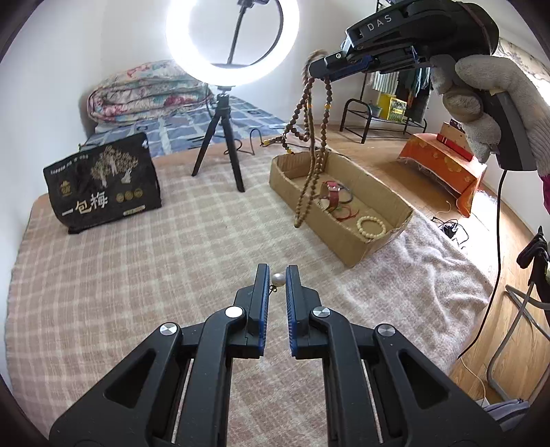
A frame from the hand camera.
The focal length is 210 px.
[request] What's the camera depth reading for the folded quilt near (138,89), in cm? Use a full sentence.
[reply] The distance between the lens and the folded quilt near (138,89) is 76.0 centimeters.
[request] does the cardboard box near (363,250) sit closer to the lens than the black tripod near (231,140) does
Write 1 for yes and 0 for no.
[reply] 1
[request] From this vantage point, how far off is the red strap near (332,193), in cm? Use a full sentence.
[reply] The depth of the red strap near (332,193) is 36.0 centimeters.
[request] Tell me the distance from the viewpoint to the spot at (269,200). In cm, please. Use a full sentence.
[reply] The picture puts the spot at (269,200) at a depth of 41.1 centimeters.
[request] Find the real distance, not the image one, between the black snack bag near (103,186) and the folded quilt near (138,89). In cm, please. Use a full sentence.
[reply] The distance of the black snack bag near (103,186) from the folded quilt near (138,89) is about 84.8 centimeters.
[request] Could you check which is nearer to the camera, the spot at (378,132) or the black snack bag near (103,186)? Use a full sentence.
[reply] In this photo, of the spot at (378,132) and the black snack bag near (103,186), the one closer to the camera is the black snack bag near (103,186).
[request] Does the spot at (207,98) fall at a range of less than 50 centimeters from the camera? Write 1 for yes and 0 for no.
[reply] 0
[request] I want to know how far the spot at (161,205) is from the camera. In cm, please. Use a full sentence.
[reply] Along the camera's viewing axis, the spot at (161,205) is 37.2 centimeters out.
